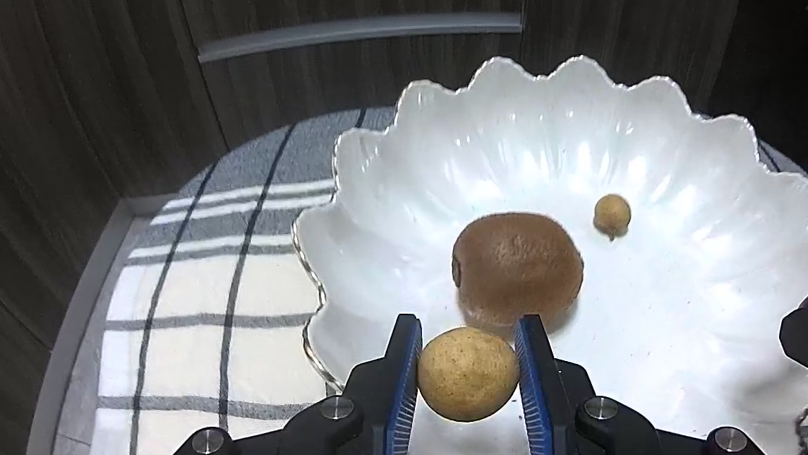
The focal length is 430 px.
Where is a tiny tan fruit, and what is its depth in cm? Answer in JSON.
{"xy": [612, 215], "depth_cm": 25.3}
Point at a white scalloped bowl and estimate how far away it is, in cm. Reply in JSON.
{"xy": [699, 189], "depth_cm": 26.4}
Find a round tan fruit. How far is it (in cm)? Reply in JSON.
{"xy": [468, 374], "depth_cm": 10.2}
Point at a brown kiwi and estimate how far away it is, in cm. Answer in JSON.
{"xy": [517, 270], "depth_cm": 19.0}
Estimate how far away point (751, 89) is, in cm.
63.5
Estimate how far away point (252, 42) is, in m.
0.648
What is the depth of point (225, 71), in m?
0.672
